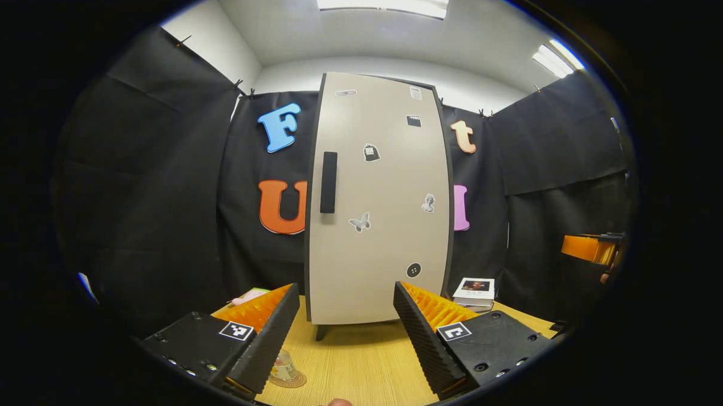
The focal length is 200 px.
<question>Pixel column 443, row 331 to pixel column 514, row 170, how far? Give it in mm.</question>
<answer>It's about 1243 mm.</answer>
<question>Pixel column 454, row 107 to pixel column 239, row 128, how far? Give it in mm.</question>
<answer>It's about 1492 mm.</answer>
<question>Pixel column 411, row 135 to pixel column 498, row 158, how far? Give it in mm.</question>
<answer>It's about 966 mm.</answer>
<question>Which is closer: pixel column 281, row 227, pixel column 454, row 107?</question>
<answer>Pixel column 281, row 227.</answer>
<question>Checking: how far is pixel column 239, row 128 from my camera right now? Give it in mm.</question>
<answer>The camera is 876 mm from pixel column 239, row 128.</answer>
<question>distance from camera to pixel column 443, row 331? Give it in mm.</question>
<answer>67 mm or so.</answer>
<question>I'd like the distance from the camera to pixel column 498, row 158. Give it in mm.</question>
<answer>Looks like 1009 mm.</answer>
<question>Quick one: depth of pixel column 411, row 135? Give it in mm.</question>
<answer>It's about 460 mm away.</answer>
